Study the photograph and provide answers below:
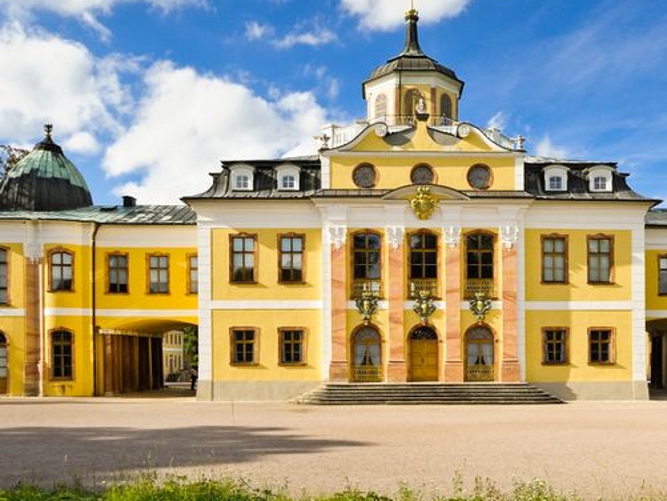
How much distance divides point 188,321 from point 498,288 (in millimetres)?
13800

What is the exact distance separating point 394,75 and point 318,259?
35.6 feet

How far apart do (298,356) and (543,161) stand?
13532 millimetres

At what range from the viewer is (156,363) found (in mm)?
39040

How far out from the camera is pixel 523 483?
1109 cm

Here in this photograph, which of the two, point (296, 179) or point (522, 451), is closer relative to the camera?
point (522, 451)

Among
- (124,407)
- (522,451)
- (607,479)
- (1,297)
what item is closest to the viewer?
(607,479)

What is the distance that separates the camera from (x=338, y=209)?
93.9 feet

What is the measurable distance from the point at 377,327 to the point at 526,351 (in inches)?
245

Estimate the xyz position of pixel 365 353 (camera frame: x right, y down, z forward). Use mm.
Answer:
(1365, 4160, 28804)

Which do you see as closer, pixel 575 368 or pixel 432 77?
pixel 575 368

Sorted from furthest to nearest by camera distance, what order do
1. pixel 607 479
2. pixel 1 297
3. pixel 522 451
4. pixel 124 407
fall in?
pixel 1 297 > pixel 124 407 > pixel 522 451 > pixel 607 479

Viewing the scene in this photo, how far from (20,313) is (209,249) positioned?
8.71m

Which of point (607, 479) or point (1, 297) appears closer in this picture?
point (607, 479)

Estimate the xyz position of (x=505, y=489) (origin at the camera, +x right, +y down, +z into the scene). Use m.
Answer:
(2.70, 3.74, 10.94)

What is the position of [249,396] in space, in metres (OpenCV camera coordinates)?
(-3.25, 5.81, 29.23)

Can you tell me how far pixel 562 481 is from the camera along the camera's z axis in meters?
11.7

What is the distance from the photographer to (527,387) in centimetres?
2729

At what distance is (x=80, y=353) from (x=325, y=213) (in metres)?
12.3

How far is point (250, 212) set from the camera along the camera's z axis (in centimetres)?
2955

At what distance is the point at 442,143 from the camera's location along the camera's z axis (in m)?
28.8

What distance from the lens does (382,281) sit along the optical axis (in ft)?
94.2

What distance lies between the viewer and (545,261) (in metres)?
28.6
